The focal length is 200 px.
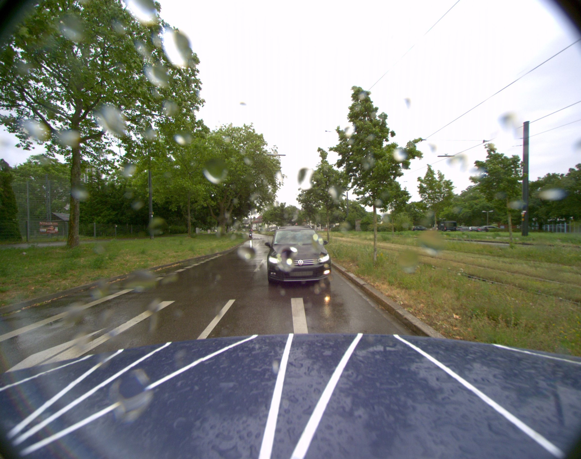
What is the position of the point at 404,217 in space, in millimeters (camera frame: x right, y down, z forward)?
(22357, -2712, 40319)

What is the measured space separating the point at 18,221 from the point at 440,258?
25600 millimetres

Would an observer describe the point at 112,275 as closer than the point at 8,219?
Yes

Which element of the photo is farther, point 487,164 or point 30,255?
point 487,164

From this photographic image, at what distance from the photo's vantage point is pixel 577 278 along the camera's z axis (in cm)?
620

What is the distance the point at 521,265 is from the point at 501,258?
2040 millimetres

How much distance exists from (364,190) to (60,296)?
9361mm

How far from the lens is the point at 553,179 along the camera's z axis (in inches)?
1258

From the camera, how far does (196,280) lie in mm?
7018

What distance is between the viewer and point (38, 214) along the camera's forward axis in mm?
32483

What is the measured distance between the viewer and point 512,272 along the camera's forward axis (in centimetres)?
672

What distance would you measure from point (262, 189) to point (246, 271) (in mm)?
20867

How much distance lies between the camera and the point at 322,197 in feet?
44.3

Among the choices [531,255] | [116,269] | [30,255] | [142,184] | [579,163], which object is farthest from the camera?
[579,163]

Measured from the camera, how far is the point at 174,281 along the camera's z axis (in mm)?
6960

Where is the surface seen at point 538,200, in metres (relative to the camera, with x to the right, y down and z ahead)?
(45.03, -5.71, 37.15)

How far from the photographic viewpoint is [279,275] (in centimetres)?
514

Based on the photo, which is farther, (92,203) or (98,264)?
(92,203)

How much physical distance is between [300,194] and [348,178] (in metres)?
14.0

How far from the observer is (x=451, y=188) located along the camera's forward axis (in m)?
16.2

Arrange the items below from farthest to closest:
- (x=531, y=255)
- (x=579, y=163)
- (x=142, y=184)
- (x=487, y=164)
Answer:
(x=579, y=163), (x=142, y=184), (x=487, y=164), (x=531, y=255)

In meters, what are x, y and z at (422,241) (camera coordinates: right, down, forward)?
(11.44, 0.83, 17.81)

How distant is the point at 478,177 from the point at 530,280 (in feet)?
33.4
